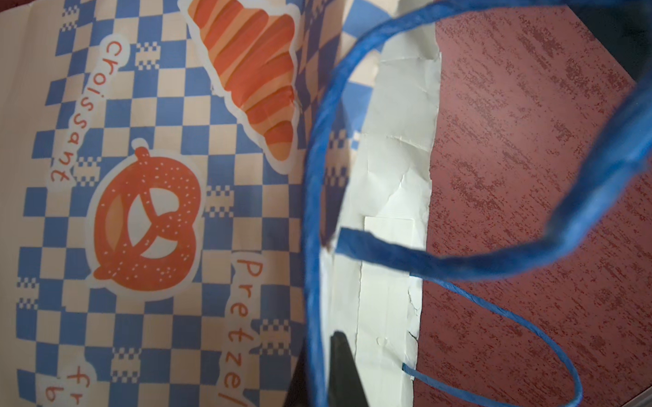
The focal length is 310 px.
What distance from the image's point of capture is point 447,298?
722mm

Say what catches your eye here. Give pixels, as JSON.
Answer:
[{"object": "blue cord handle", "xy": [509, 266]}]

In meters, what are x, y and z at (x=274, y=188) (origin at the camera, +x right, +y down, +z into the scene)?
(-0.019, -0.005, 0.114)

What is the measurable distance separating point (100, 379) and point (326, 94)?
0.465 ft

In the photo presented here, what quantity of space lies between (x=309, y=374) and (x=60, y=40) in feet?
0.605

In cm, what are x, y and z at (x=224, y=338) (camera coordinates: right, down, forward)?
(-3.9, 4.7, 12.4)

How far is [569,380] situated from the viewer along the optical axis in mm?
779

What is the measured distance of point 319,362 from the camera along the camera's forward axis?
2.91 inches

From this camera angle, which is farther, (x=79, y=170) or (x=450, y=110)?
(x=450, y=110)

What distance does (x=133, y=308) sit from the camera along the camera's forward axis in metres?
0.133

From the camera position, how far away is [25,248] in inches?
5.59

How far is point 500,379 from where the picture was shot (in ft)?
2.609

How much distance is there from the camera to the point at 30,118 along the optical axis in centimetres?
14.9

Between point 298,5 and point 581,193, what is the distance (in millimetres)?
99

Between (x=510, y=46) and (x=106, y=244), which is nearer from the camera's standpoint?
(x=106, y=244)

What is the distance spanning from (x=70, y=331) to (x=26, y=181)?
0.224 ft

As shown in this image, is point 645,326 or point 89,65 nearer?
point 89,65

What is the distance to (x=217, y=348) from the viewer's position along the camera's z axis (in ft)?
0.409
